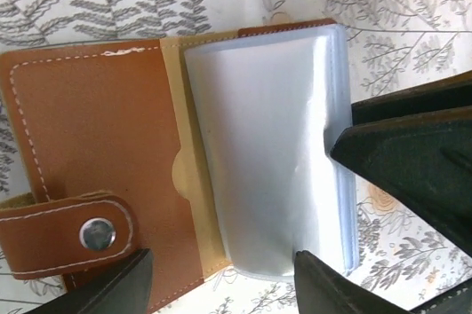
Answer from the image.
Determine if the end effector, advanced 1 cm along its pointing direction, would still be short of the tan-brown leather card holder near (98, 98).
yes
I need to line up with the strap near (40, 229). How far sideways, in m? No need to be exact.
left 0.05 m
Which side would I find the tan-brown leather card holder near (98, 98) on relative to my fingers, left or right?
left
